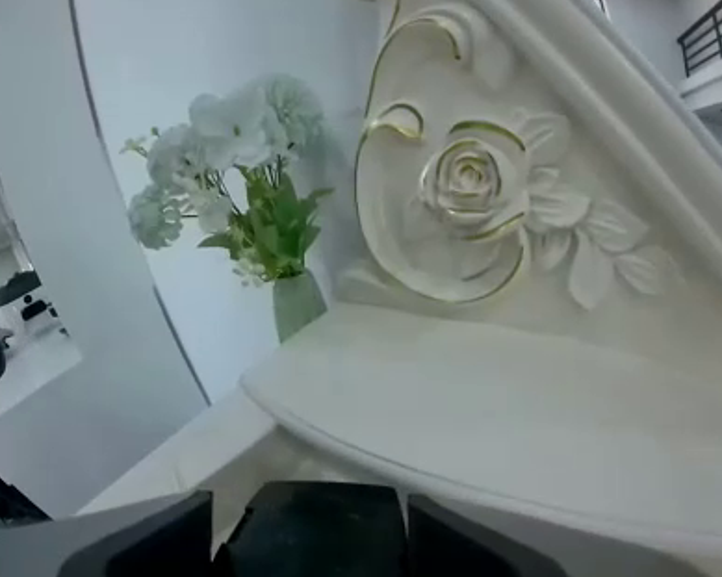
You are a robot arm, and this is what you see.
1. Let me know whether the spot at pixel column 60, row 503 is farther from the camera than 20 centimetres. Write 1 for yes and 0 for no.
1
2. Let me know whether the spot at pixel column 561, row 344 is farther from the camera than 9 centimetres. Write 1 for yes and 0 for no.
1
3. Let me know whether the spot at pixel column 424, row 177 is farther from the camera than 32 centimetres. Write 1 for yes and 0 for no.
0
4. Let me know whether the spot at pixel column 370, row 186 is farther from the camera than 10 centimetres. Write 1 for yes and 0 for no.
1
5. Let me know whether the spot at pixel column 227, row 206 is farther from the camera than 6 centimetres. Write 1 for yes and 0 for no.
1
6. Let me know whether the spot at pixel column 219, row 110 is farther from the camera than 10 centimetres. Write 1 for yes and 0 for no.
1
